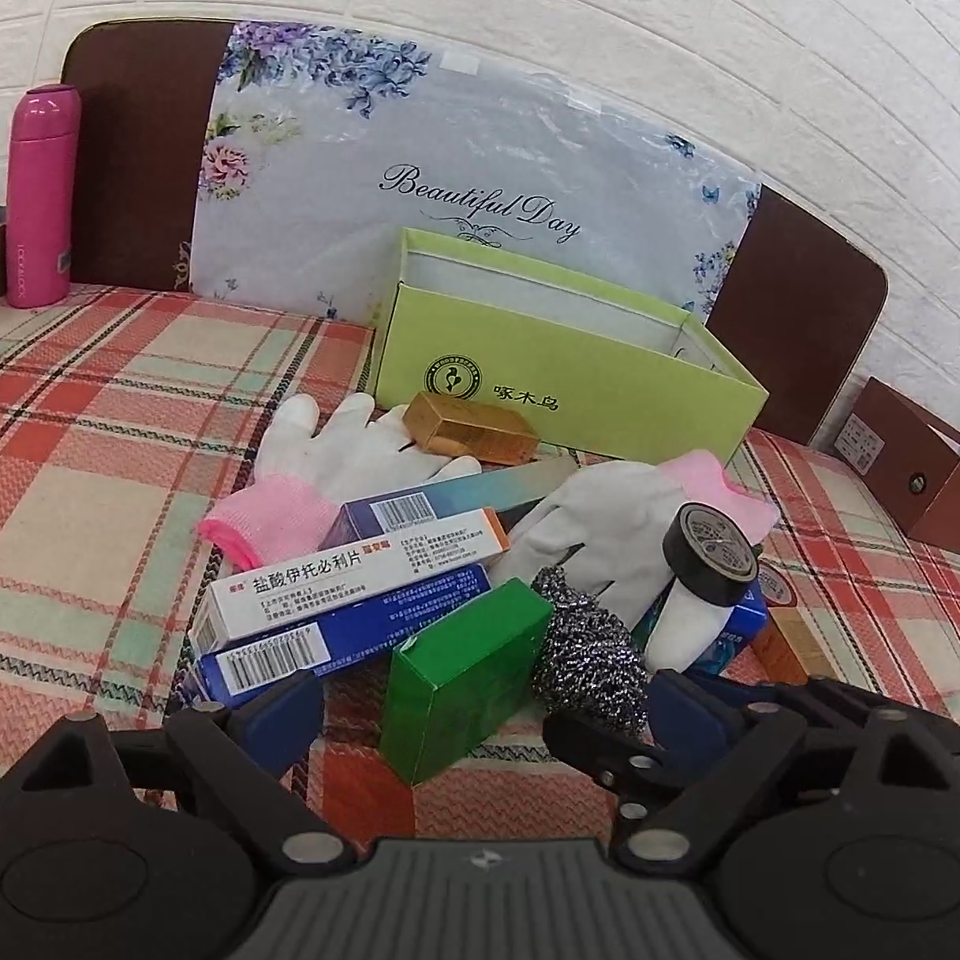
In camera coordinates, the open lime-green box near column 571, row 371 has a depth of 37 cm.
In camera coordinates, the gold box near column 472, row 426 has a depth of 33 cm.
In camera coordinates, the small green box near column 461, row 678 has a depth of 17 cm.
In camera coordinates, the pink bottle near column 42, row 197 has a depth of 31 cm.
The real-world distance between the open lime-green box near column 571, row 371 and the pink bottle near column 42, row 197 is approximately 45 cm.
